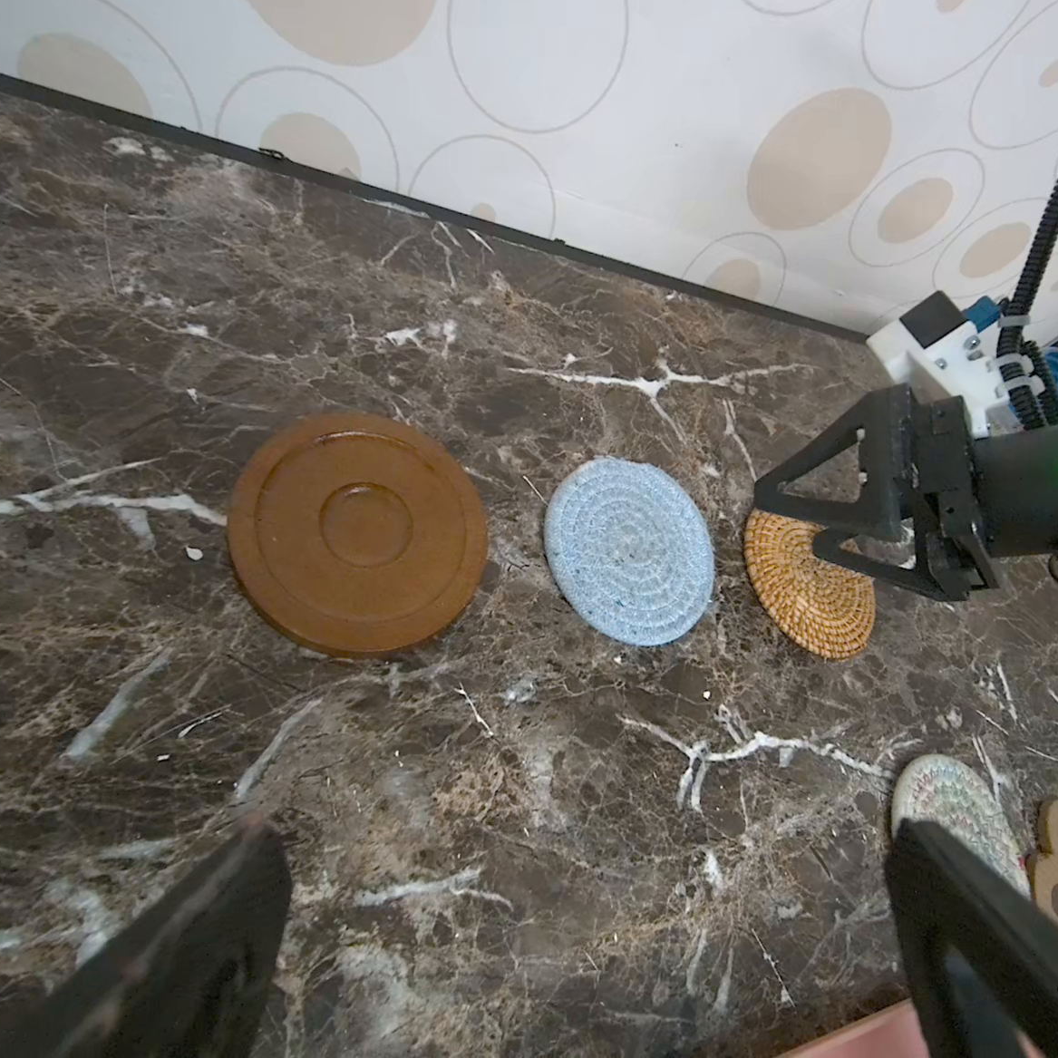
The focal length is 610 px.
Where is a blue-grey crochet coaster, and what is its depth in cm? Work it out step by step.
Location: (628, 538)
Edge pixels: (571, 475), (690, 628)
Size in the image = sqrt((690 - 571)^2 + (628 - 475)^2) = 194 px
Real size: about 10.2 cm
Distance = focal length * real size / size in the image = 610 * 10.2 / 194 = 32.1 cm
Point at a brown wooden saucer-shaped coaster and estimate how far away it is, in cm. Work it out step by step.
Location: (356, 519)
Edge pixels: (358, 413), (358, 655)
Size in the image = 655 - 413 = 242 px
Real size: about 10.8 cm
Distance = focal length * real size / size in the image = 610 * 10.8 / 242 = 27.2 cm
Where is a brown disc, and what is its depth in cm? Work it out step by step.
Location: (816, 598)
Edge pixels: (746, 526), (866, 644)
Size in the image = sqrt((866 - 746)^2 + (644 - 526)^2) = 168 px
Real size: about 10.4 cm
Distance = focal length * real size / size in the image = 610 * 10.4 / 168 = 37.8 cm
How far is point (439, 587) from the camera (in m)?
0.274
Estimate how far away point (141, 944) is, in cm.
6.9
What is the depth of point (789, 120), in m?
0.421
